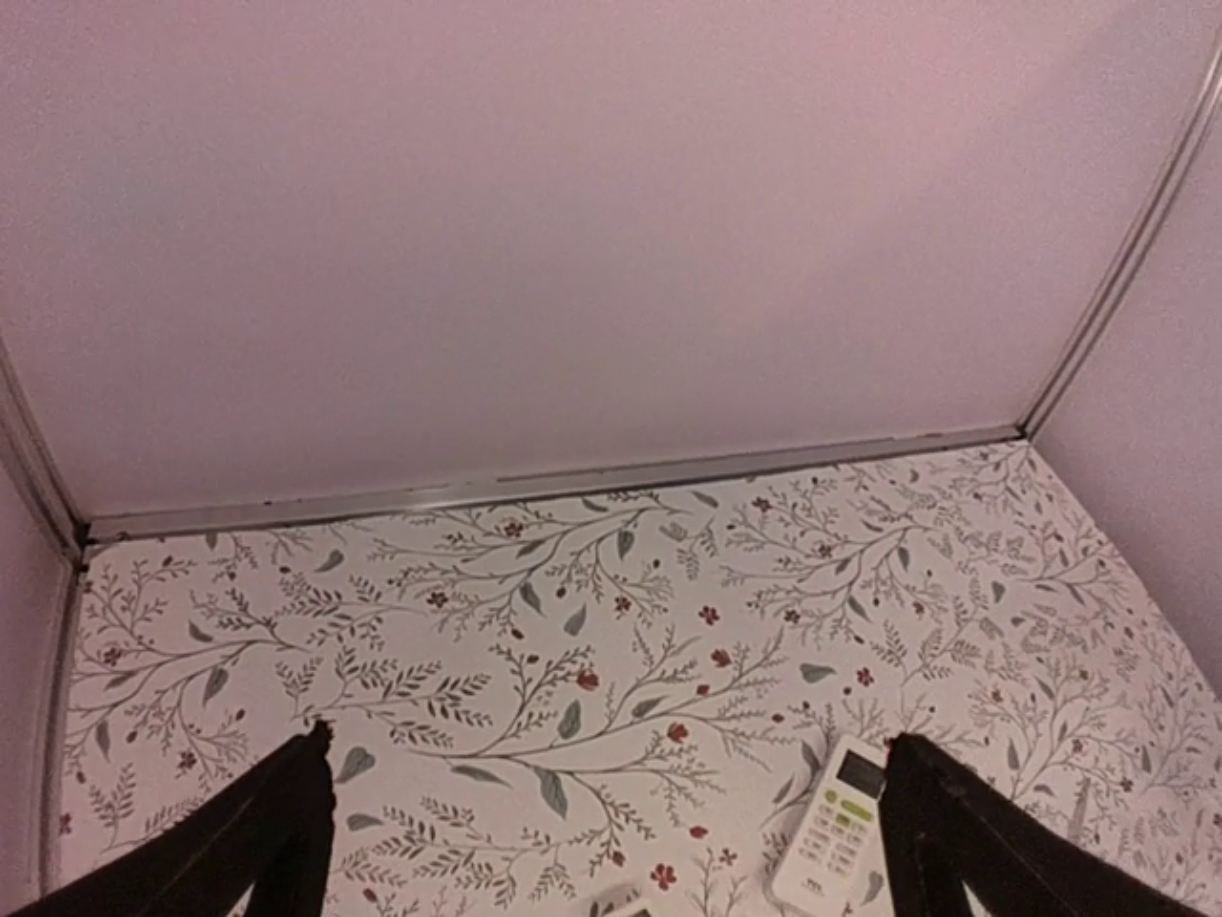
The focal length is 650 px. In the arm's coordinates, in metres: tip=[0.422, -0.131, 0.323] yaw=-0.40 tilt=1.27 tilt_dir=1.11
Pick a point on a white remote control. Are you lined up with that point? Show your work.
White remote control: pixel (812, 879)
Spot straight below the gripper: below the image
Offset right in the image ≈ 0.194 m
Offset up in the image ≈ 0.029 m
Image right, in the arm's axes = (cos(yaw), sin(yaw)) = (cos(-0.40), sin(-0.40)) = (0.921, -0.389)
Image up, in the arm's axes = (-sin(yaw), cos(yaw)) = (0.389, 0.921)
Move = offset right × image right + offset up × image up = 0.194 × (0.921, -0.389) + 0.029 × (0.389, 0.921) = (0.190, -0.049) m
Target = tip + move = (0.422, -0.131) + (0.190, -0.049) = (0.612, -0.180) m
Length of the move = √(0.190² + (-0.049)²) = 0.196 m
Lined up (within 0.02 m)? 0.196 ≥ 0.02, so no
